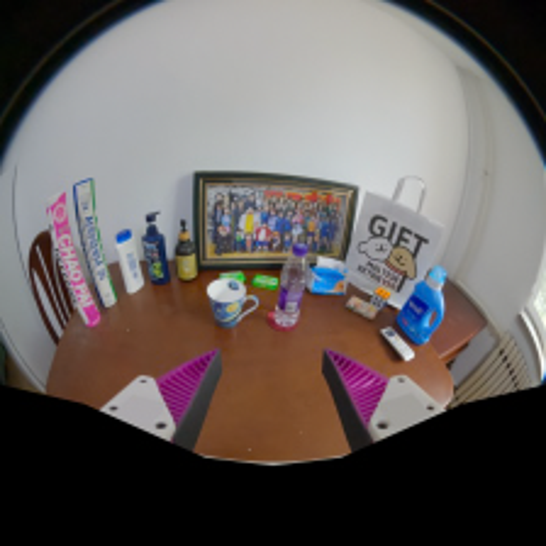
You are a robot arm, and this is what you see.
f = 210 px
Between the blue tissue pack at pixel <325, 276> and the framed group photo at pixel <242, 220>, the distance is three hundred thirty-seven millimetres.
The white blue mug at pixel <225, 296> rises one hundred nine millimetres from the tabletop.
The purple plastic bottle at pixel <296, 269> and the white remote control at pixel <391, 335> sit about three hundred sixty-five millimetres from each other.
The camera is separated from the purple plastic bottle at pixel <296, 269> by four hundred seventy-two millimetres.
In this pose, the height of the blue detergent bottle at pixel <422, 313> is two hundred seventeen millimetres.
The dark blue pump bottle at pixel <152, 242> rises two hundred thirty-three millimetres from the tabletop.
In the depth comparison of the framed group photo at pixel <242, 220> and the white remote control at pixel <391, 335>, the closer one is the white remote control.
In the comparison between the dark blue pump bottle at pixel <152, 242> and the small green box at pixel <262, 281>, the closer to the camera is the dark blue pump bottle.
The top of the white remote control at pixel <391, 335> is nineteen millimetres above the tabletop.
